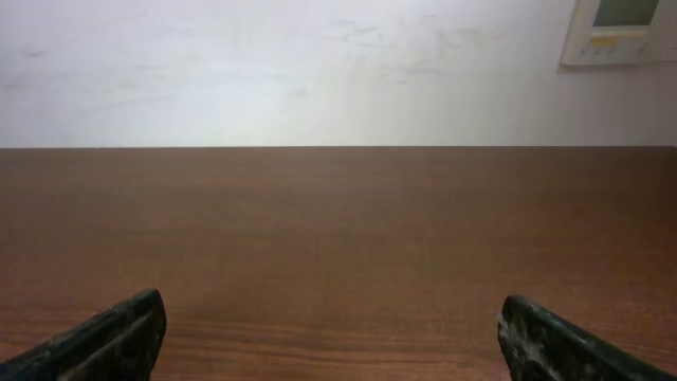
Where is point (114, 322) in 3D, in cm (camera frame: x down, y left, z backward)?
(2.9, 4.8, -7.4)

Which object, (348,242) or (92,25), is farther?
(92,25)

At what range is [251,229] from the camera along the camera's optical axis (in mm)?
418

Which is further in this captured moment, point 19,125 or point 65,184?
point 19,125

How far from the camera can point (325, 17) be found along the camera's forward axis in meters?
0.524

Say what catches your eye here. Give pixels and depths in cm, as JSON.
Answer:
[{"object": "wall panel", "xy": [624, 31], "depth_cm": 50.2}, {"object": "white wall", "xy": [316, 64], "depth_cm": 56.0}]

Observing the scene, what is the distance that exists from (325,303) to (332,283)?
0.084 ft

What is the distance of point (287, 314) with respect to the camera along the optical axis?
12.00 inches

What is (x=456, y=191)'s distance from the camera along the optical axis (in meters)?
0.484

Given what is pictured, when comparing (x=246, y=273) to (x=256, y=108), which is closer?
(x=246, y=273)

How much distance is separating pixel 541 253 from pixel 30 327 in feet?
1.630

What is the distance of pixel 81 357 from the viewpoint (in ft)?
0.209

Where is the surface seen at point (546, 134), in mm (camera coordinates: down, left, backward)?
(-95, -370, -598)

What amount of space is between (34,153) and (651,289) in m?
0.929

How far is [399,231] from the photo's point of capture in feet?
1.333

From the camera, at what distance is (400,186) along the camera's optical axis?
497 mm

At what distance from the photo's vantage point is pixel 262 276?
0.347m

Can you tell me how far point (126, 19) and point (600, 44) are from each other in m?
0.734
